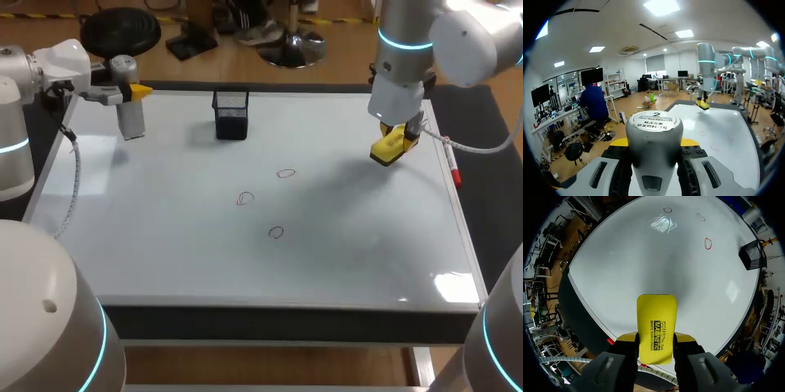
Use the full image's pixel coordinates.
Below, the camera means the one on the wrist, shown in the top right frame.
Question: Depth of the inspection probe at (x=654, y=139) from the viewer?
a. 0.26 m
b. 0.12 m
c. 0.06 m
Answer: c.

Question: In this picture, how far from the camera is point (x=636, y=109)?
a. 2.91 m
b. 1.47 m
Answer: a.

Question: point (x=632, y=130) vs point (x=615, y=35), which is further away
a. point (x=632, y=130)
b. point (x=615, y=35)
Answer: b.

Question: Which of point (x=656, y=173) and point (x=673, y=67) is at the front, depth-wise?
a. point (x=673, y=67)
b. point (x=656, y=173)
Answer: b.

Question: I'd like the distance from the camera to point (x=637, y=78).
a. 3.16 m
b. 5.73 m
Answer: b.

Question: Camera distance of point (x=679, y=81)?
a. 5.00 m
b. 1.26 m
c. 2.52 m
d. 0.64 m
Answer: a.

